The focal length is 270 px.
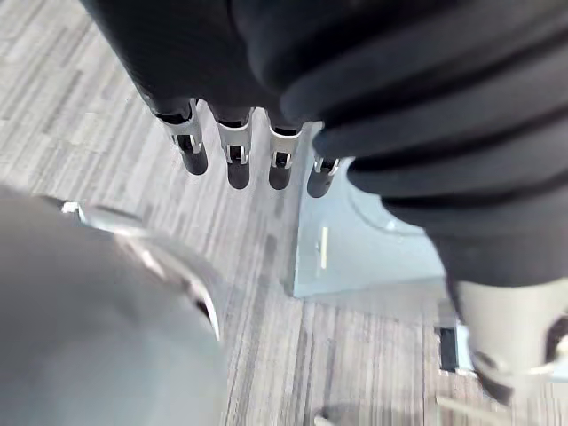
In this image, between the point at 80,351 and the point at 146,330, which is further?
the point at 146,330

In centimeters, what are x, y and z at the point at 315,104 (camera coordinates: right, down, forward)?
(0.5, -2.6, 5.8)

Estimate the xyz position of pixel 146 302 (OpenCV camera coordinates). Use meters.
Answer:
(-0.083, 0.046, 0.154)

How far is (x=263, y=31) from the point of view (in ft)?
0.167

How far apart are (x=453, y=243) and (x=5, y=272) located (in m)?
0.151

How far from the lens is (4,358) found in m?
0.121

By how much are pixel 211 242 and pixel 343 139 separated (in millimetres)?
634

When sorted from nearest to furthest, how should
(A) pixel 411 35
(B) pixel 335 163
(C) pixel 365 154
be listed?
(A) pixel 411 35 → (C) pixel 365 154 → (B) pixel 335 163

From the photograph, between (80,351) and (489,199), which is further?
(80,351)

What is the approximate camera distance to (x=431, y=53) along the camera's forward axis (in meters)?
0.041

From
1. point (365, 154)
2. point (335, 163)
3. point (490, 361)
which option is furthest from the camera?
point (335, 163)

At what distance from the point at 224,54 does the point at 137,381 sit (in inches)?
5.57

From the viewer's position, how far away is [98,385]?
10.8cm

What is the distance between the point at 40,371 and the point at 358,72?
0.613 ft

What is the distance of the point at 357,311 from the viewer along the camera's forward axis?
2.284 ft

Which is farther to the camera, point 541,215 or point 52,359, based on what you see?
point 52,359

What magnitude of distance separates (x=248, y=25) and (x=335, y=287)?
600mm

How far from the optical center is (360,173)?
0.067 metres

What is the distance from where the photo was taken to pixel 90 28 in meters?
0.775

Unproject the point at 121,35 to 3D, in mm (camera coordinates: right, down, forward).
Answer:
(-37, -41, 59)

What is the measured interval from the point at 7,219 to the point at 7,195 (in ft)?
0.105

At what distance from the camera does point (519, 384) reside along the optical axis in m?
0.096

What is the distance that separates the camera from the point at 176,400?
0.160m
